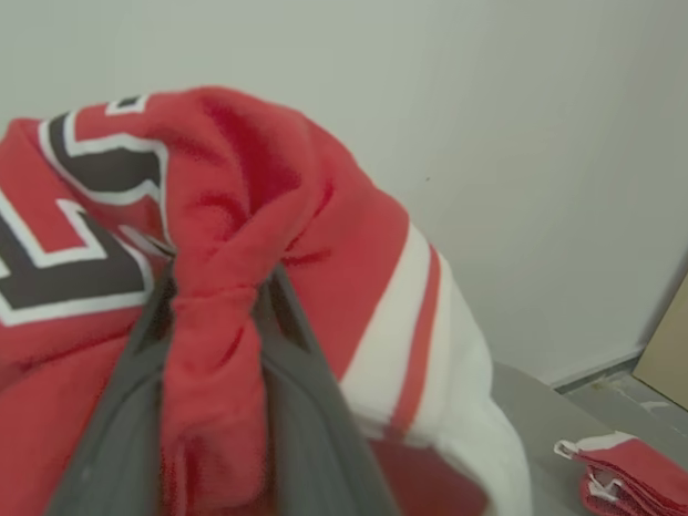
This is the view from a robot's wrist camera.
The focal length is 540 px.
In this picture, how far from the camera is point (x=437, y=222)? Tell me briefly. The depth of point (x=437, y=222) is 0.776 metres.
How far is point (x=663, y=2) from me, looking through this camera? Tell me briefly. The depth of point (x=663, y=2) is 0.882 metres.
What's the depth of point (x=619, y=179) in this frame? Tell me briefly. In this image, the depth of point (x=619, y=179) is roughly 1.033 metres.
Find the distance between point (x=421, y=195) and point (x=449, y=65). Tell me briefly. The distance from point (x=421, y=195) to point (x=449, y=65) is 0.161 metres.
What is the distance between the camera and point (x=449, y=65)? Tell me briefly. From the lens, point (x=449, y=65) is about 0.666 metres away.
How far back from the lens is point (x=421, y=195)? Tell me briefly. The camera is separated from point (x=421, y=195) by 0.738 metres.
